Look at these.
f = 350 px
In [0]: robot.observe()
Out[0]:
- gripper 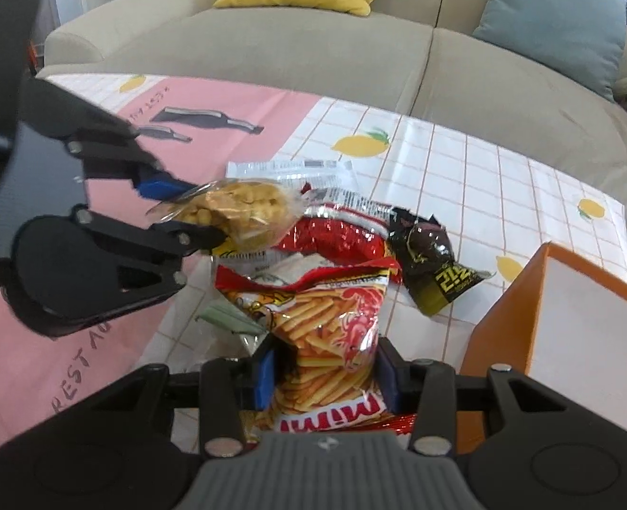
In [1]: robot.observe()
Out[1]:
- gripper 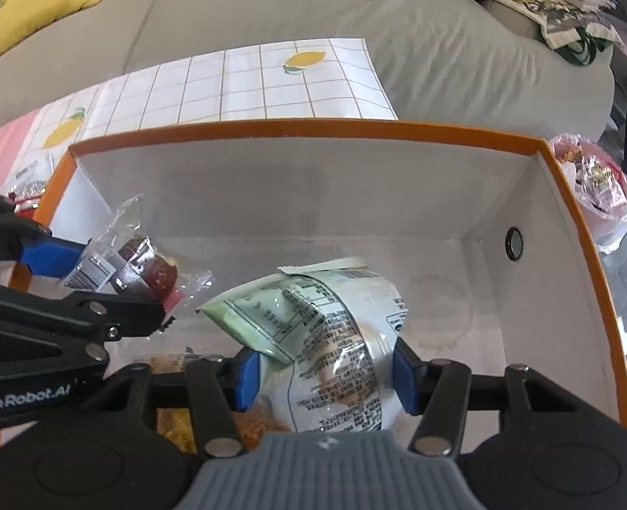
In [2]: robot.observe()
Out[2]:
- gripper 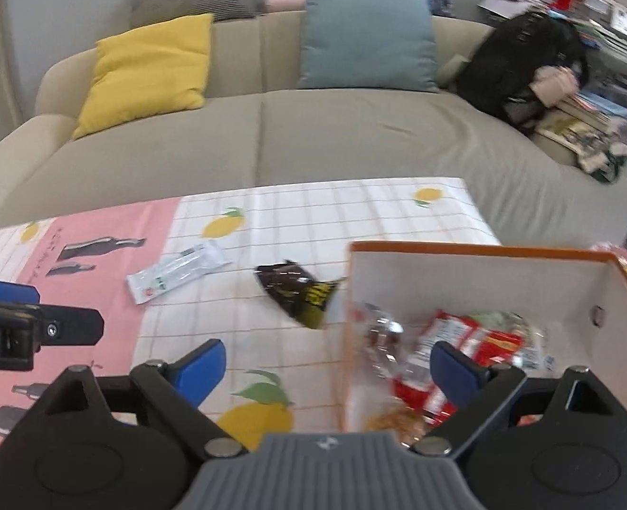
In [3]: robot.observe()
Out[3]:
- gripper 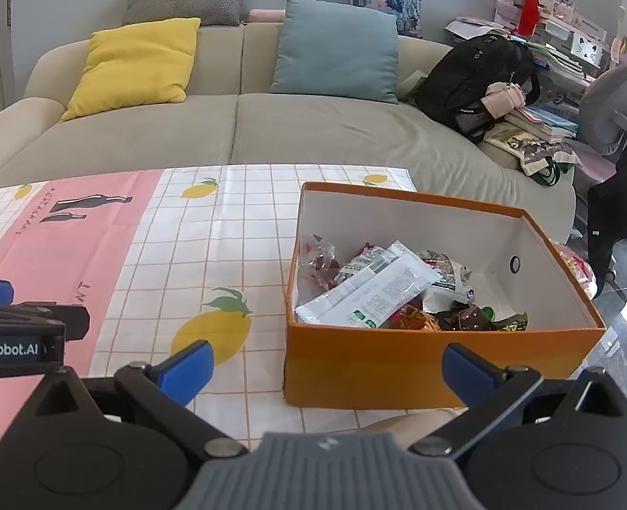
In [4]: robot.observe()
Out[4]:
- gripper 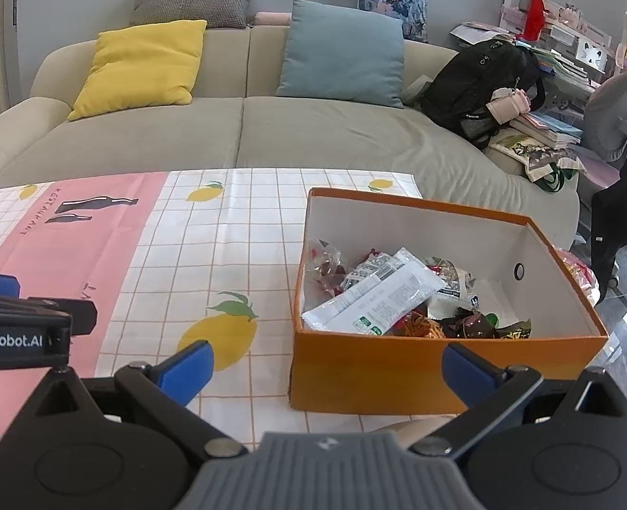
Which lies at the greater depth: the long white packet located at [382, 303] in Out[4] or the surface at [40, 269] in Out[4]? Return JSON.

{"result": "surface at [40, 269] in Out[4]"}

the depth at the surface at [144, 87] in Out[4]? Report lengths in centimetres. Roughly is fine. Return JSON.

{"result_cm": 97}

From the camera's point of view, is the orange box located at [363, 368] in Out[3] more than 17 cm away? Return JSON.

{"result": true}

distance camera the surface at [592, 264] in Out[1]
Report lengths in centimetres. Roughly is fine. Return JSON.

{"result_cm": 14}

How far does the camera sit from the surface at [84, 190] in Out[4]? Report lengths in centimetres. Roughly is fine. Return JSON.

{"result_cm": 60}

